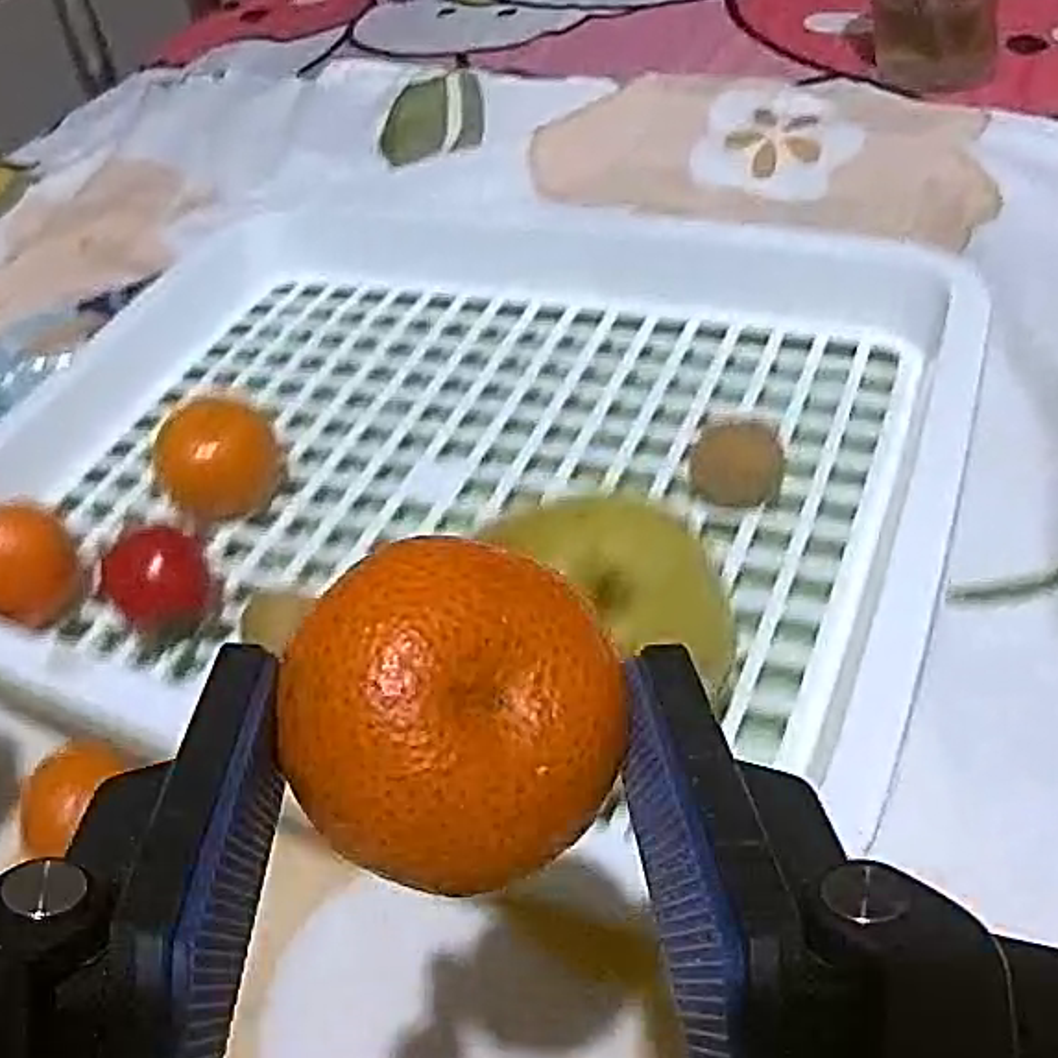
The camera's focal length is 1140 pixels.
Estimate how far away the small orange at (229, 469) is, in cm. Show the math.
True span ≈ 4.2 cm
Endpoints: (171, 411), (263, 503)
Span in pixels = √((263 - 171)² + (503 - 411)²) = 130 px
Depth = focal length × true span / span in pixels = 1140 × 4.2 / 130 = 36.8 cm
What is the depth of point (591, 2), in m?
0.75
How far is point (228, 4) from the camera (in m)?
0.92
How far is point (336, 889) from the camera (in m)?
0.26
